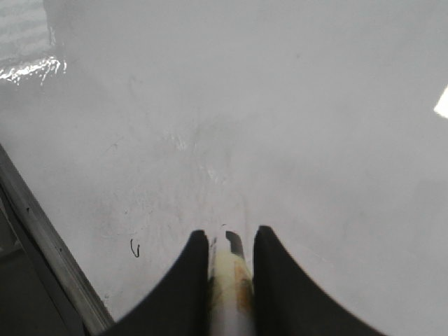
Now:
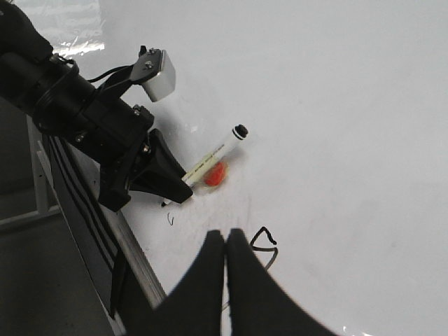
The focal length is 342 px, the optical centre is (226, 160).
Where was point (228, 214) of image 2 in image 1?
[216, 230]
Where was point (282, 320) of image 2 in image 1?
on the gripper
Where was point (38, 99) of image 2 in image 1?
moved
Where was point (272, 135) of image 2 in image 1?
[264, 108]
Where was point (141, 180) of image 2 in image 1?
moved
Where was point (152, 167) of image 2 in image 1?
moved
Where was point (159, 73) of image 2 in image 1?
moved
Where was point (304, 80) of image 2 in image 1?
[298, 25]
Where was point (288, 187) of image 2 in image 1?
[298, 179]
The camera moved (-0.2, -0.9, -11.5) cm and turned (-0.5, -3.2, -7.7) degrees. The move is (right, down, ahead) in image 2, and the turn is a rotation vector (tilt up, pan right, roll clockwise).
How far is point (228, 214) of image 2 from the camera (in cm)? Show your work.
In image 1: (216, 230)
Lens distortion: small
Corrected for the turn = (216, 230) rotated by (0.5, 3.2, 7.7) degrees = (226, 226)
Disparity in y = 226 - 214 = 12 px
Pixels from centre = 226 - 160 = 66 px
Depth = (focal length * move down - pixels from centre * move ahead) / disparity = (342 * (-0.9) - 66 * (-11.5)) / 12 = (-307.8 - (-759)) / 12 = 451.2 / 12 = 37.6 cm
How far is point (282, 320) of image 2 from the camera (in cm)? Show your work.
In image 1: it moves with the camera, so can't triangulate
Depth by eye ≈ 6.4 cm
